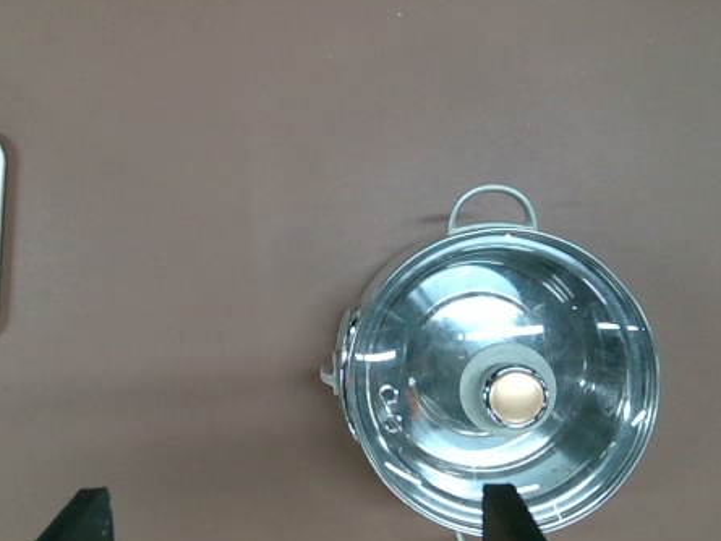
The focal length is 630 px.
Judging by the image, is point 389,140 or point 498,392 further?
point 389,140

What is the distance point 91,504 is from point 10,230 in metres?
0.591

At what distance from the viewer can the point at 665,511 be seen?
62.4 cm

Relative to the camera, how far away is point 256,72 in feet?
2.085

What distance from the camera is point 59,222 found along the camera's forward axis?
635 mm

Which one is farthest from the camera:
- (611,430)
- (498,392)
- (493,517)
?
(611,430)

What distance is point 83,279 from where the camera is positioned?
0.634 metres

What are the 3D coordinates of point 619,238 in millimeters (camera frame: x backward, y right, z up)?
(-629, 257, 31)

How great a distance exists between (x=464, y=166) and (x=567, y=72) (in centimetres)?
14.0

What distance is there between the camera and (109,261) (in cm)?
63.4

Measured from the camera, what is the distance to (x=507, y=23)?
633 mm

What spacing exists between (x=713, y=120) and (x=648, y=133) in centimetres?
6.5

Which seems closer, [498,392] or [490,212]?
[498,392]

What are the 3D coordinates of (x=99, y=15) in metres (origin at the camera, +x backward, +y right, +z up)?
(-0.638, -0.272, 0.266)

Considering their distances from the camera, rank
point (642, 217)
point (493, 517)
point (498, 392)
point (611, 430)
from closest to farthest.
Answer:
1. point (493, 517)
2. point (498, 392)
3. point (611, 430)
4. point (642, 217)

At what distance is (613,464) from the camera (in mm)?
503

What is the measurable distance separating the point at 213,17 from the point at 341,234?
0.854 feet

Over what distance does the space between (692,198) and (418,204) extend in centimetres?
27.1

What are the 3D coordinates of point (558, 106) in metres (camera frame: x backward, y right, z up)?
(-0.632, 0.197, 0.165)

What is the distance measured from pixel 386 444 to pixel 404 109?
329mm

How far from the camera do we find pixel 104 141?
2.087 ft

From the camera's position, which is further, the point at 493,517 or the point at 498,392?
the point at 498,392

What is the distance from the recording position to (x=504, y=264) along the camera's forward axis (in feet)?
1.819
